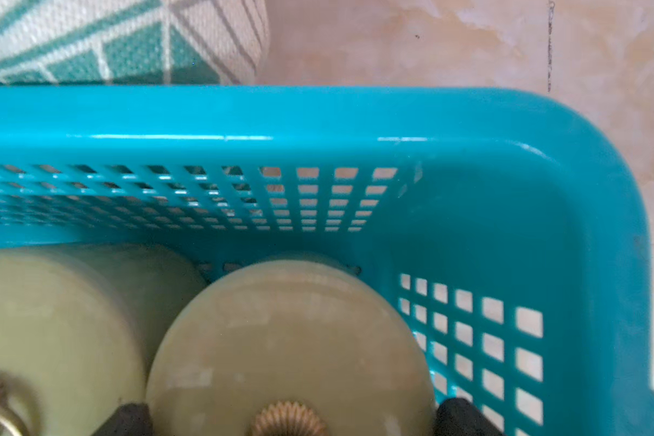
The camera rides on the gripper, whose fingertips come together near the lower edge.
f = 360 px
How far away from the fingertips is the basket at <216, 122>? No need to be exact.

about 8 cm

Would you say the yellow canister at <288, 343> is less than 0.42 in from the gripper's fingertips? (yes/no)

no

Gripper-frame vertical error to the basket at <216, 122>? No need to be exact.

up by 7 cm

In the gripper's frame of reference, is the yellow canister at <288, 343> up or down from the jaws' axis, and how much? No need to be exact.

up by 2 cm

